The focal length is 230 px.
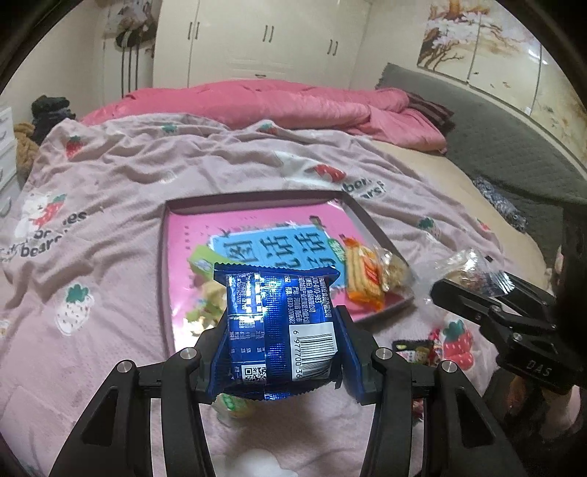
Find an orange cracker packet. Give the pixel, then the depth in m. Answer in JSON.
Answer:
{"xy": [363, 279], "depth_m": 0.254}

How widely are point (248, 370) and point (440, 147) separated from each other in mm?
1641

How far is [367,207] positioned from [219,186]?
0.27 meters

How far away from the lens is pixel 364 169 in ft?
1.73

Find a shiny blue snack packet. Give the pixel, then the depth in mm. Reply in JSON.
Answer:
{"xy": [280, 323], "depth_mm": 96}

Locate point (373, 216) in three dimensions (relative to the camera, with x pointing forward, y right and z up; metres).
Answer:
(0.391, 0.154, 0.064)

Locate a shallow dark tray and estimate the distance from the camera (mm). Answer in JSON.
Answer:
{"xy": [257, 197], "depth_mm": 341}

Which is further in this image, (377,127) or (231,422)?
(377,127)

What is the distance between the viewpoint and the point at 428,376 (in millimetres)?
64

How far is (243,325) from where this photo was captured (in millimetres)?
93

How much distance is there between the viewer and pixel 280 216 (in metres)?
0.35

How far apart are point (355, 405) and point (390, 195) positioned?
39.8cm

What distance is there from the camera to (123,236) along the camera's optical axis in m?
0.24

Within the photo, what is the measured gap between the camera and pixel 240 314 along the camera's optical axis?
95mm

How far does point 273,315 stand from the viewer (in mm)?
97

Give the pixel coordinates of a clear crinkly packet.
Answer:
(466,268)

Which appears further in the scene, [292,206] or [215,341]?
[292,206]

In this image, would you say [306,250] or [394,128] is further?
[394,128]

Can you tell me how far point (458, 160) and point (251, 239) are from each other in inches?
64.06

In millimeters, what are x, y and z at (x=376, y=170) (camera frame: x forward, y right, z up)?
(527, 225, 209)

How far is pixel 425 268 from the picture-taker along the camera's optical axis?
1.060 ft
